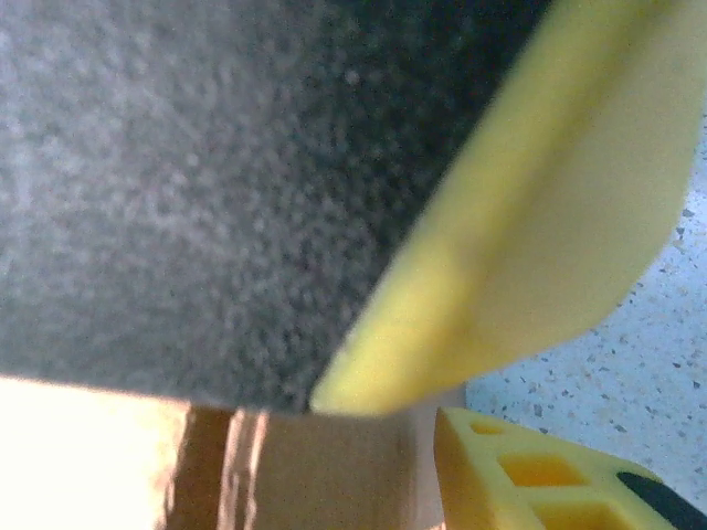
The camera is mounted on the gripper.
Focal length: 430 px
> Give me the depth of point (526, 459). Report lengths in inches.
Maybe 2.8 in.
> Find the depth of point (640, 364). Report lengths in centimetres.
Its depth is about 16.5 cm.
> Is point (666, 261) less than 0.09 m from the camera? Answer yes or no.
no
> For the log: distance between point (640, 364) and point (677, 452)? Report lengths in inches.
1.2 in or so.
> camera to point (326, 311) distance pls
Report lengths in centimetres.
Point (326, 311) sits about 2.6 cm away.
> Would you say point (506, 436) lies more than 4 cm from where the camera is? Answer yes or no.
yes
